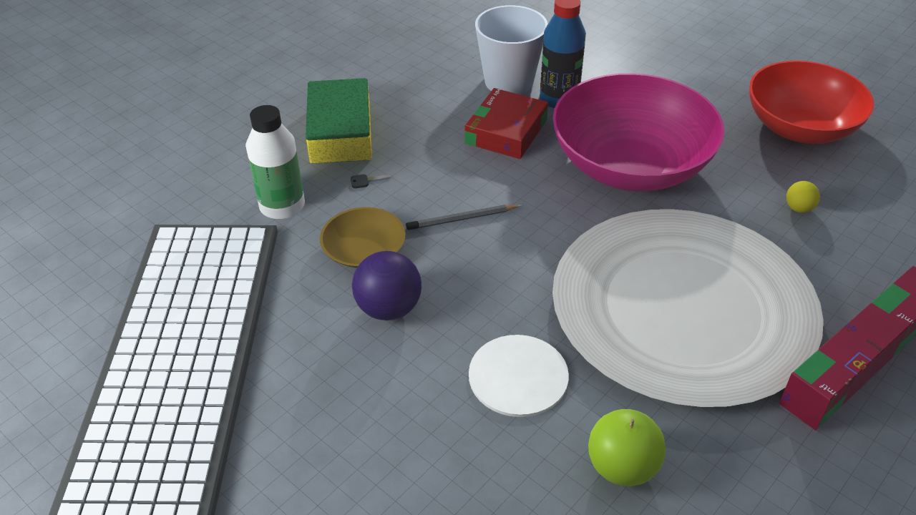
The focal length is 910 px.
In camera coordinates, the bowl near (x=361, y=234) has a depth of 38 inches.
The scene depth at the pencil near (x=459, y=216) is 39 inches.
The z-distance from the camera to the ball near (x=803, y=197) is 38 inches.
From where the picture was taken, the spot at pixel (x=544, y=79) is about 44 inches away.
Between the spot at pixel (x=62, y=492) and the spot at pixel (x=666, y=262), the more distant from the lens is the spot at pixel (x=666, y=262).
The camera sees the spot at pixel (x=244, y=194) at a depth of 40 inches.
The estimated depth of the coaster near (x=518, y=375) from the camera is 33 inches.
Given the spot at pixel (x=668, y=39) and the spot at pixel (x=413, y=365), the farther one from the lens is the spot at pixel (x=668, y=39).
